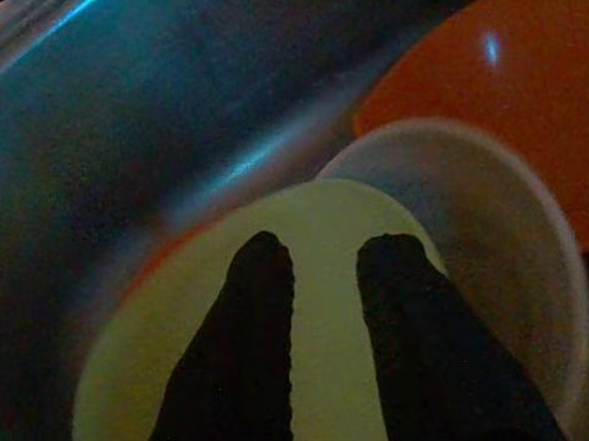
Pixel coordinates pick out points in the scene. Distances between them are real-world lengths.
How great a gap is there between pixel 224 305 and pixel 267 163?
290mm

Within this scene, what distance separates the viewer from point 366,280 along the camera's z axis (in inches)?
3.58

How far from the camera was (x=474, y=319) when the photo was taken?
7.0 centimetres

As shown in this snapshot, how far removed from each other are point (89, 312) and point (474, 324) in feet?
1.03

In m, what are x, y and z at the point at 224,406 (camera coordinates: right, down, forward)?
(-0.009, 0.023, 0.061)

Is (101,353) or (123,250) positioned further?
(123,250)

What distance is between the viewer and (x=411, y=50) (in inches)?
12.77

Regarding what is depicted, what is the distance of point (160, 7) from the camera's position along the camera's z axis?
0.961 feet

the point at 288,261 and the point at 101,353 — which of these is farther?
the point at 101,353

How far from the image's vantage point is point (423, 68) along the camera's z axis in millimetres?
320

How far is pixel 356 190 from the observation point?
0.21 metres

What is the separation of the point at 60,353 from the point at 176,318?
5.34 inches

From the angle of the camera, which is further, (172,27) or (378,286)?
(172,27)

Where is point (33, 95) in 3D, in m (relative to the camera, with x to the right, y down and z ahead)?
(-0.152, -0.073, 0.285)

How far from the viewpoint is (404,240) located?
0.308 ft

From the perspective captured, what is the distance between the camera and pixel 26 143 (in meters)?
0.29

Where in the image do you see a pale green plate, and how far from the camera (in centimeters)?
(124,394), 21.6 centimeters

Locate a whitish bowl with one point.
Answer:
[503,258]

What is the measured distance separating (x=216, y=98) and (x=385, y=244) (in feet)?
0.89
